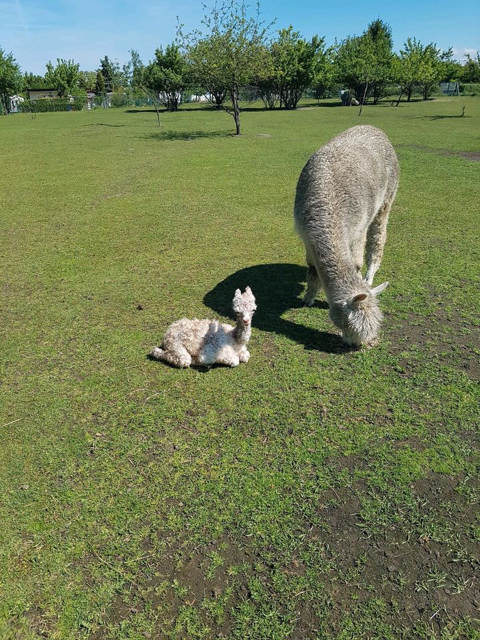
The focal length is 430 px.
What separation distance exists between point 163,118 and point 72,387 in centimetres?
4610

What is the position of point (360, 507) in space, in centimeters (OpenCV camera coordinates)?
(105, 163, 373)

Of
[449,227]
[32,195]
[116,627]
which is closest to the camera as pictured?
[116,627]

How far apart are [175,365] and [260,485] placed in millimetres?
2073

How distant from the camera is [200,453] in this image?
4.27 meters

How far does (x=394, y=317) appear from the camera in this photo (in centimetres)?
664

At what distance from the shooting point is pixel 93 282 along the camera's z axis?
8.03 meters

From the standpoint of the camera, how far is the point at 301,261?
29.2ft

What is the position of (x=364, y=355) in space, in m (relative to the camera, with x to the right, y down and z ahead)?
(1.65, 0.47, 5.66)

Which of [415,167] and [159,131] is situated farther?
[159,131]

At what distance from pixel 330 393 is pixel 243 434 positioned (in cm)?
121

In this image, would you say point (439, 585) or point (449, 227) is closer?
point (439, 585)

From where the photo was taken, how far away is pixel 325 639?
2.85m

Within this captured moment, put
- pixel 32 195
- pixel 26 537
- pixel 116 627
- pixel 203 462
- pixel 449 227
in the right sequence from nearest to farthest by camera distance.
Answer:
pixel 116 627 < pixel 26 537 < pixel 203 462 < pixel 449 227 < pixel 32 195

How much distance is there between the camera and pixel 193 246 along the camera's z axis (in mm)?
9641

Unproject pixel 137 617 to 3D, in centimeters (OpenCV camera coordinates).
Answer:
(-72, 208, 299)

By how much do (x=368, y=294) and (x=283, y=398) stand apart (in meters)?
1.61

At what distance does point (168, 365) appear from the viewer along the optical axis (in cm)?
554

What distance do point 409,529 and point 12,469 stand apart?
12.1 feet

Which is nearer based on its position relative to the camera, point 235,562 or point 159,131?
point 235,562

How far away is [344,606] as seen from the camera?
9.94 feet

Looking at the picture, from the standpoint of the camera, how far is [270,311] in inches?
271

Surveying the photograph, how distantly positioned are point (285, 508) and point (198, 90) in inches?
1594
